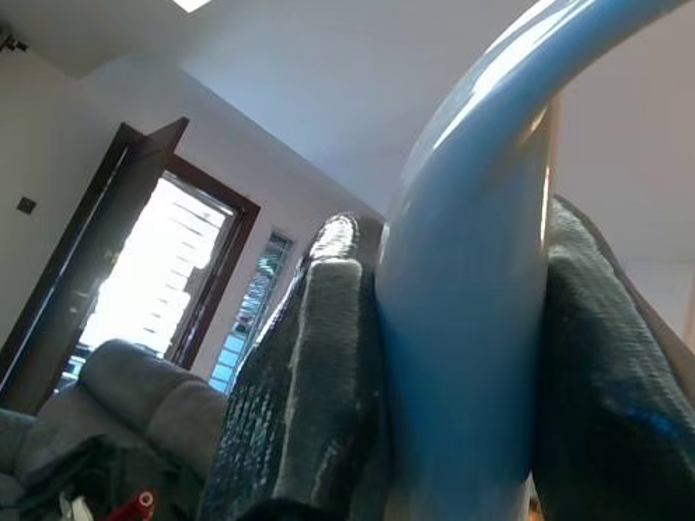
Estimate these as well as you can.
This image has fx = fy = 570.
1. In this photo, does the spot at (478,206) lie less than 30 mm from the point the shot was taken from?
No
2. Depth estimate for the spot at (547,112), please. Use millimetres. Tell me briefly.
Around 62 mm.
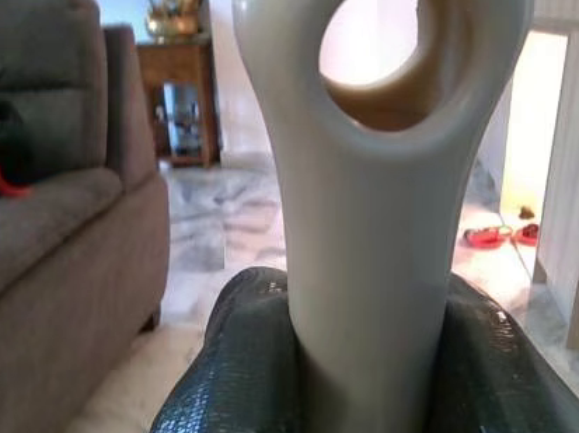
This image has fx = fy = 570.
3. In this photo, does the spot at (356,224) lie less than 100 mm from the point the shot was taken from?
Yes
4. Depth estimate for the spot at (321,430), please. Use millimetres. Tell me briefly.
Around 78 mm.
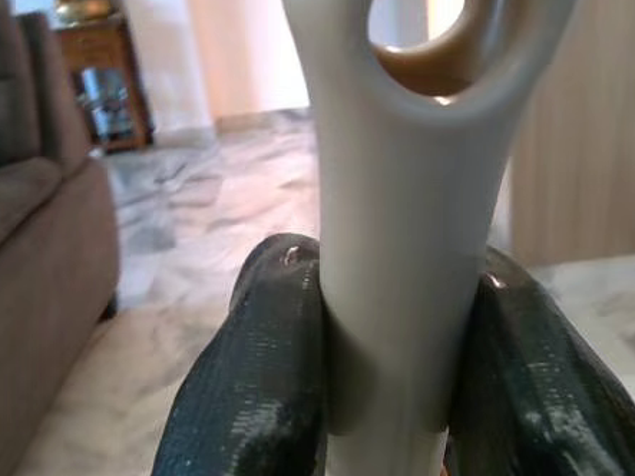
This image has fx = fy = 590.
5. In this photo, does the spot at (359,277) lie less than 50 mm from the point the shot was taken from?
No
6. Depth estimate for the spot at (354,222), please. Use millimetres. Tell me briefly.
Around 67 mm.
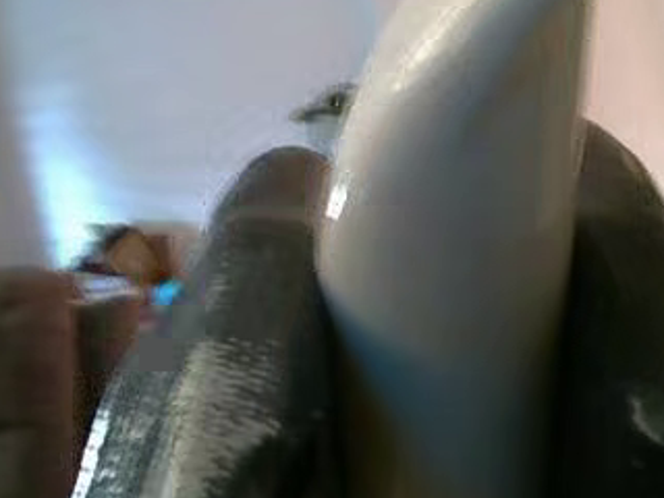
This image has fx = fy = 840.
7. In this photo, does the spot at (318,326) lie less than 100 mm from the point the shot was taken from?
Yes
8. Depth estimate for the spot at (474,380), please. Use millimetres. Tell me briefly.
Around 65 mm.
